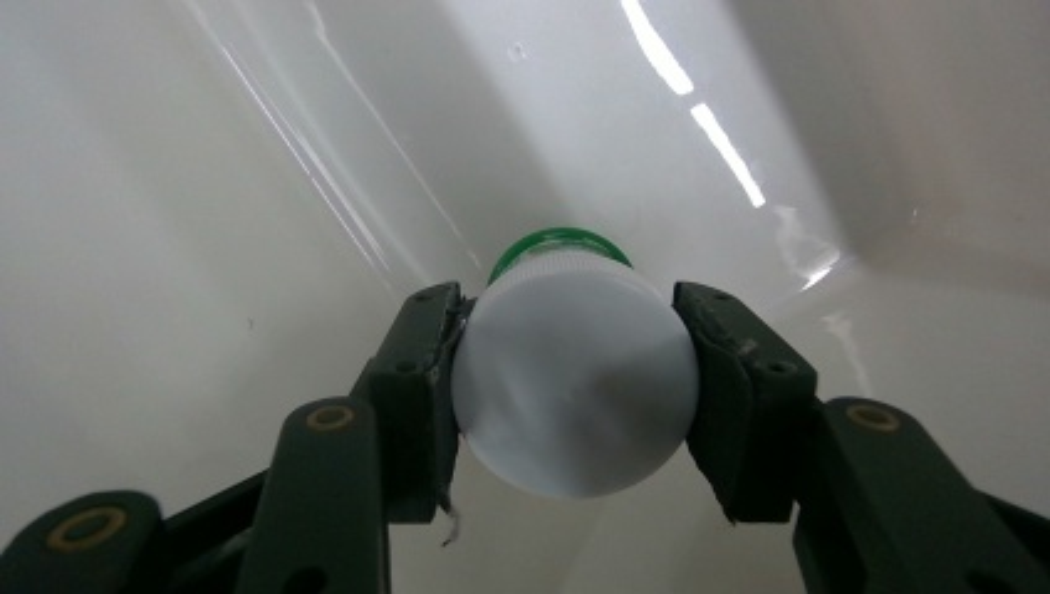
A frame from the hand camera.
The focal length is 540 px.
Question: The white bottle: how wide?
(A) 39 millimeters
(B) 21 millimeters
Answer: (A) 39 millimeters

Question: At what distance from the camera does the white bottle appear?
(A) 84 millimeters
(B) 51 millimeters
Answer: (A) 84 millimeters

